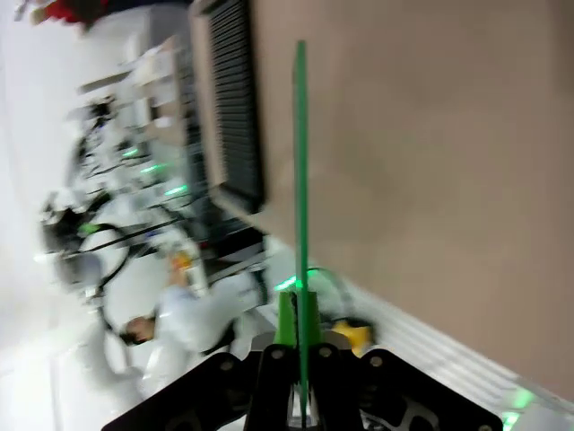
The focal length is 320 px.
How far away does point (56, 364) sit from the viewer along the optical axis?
299.9 centimetres

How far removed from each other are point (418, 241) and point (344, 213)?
0.14 meters

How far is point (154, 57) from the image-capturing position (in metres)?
1.57

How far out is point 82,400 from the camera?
2.63 meters

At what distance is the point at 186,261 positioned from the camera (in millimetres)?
2116

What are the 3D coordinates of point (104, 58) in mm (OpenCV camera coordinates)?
(-2799, -2465, 3876)

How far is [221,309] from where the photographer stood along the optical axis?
0.81 m

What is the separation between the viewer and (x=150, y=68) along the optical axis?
168.0cm

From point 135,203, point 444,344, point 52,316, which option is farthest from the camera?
point 52,316

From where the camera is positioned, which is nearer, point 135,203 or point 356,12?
point 356,12

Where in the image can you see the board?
(301,161)

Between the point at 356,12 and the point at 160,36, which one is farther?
the point at 160,36

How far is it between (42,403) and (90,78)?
4429 millimetres

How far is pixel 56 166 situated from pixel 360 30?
5.04 m

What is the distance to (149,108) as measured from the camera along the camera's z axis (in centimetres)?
201.8

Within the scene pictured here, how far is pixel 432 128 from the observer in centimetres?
32.4

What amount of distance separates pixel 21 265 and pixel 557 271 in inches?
227.60

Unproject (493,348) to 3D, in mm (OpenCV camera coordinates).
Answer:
(258, 160, 326)
